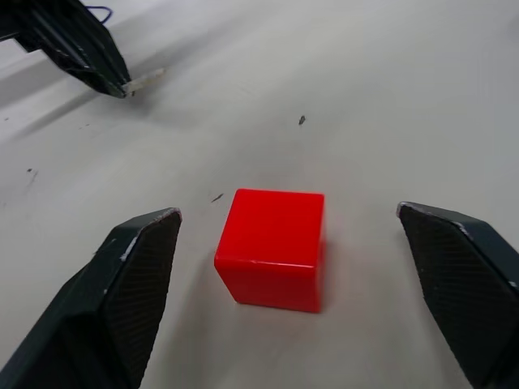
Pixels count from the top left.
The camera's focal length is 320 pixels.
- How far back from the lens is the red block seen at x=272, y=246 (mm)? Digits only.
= 90
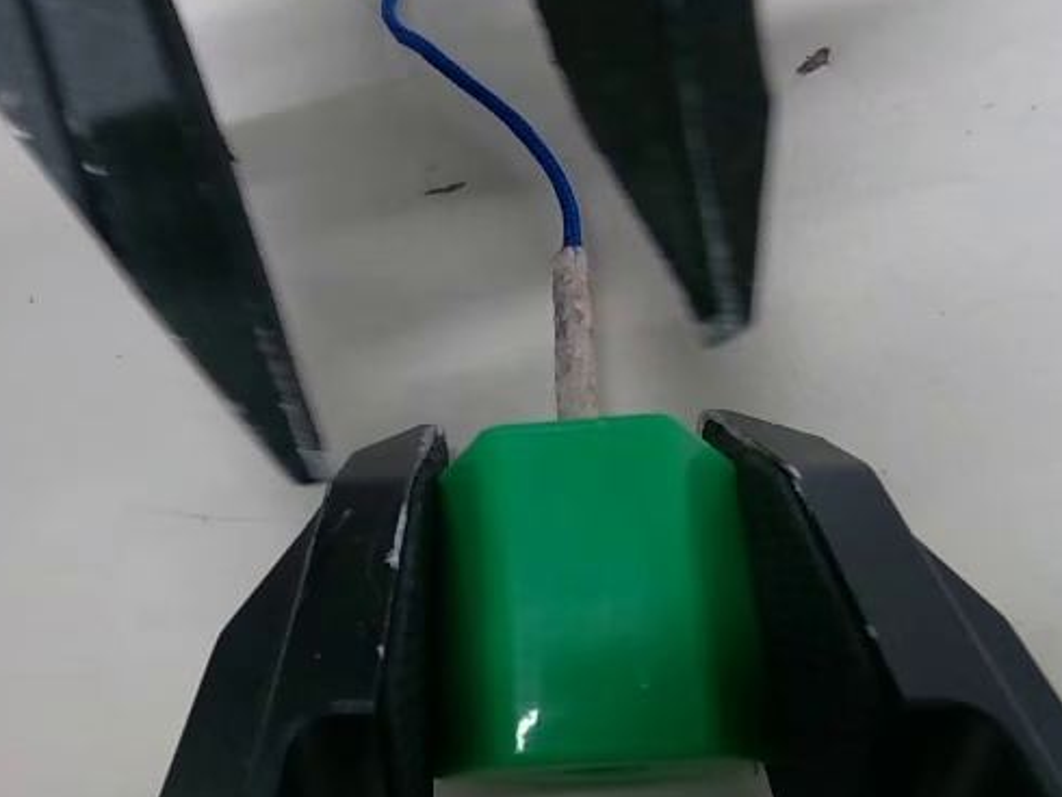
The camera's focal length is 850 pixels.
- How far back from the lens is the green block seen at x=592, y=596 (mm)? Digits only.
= 70
